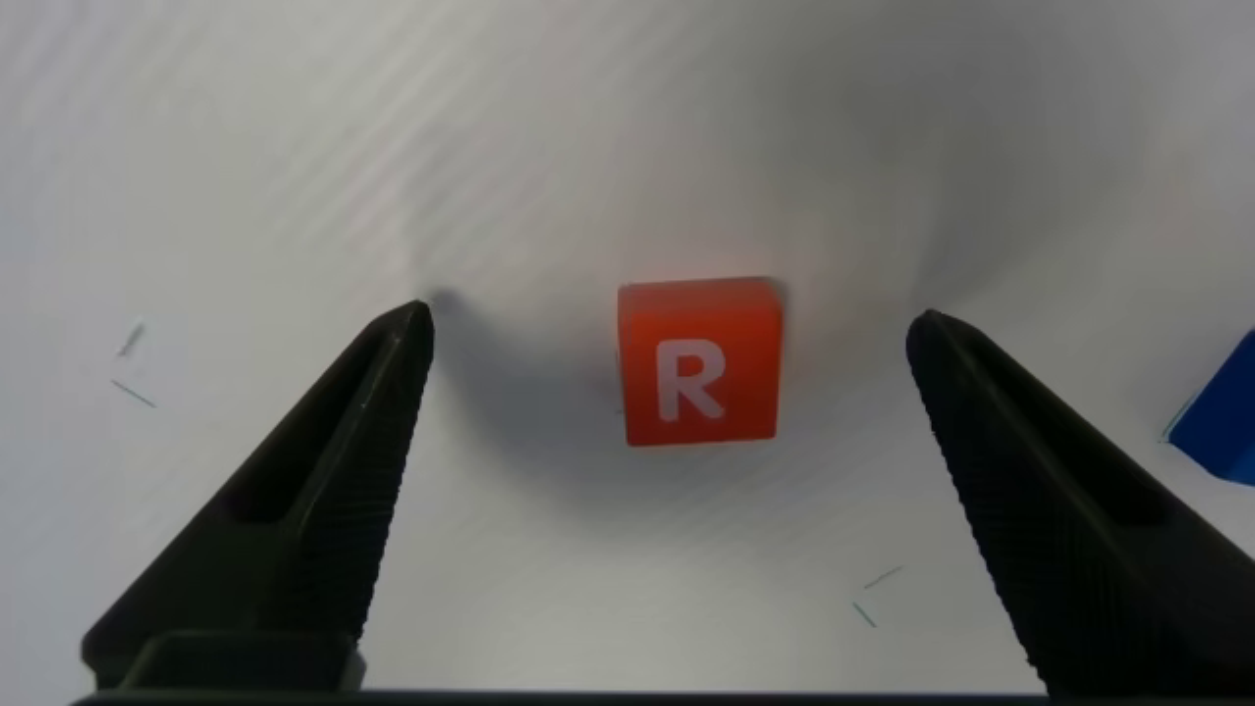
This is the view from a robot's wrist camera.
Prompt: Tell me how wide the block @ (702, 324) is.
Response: 2.9 cm

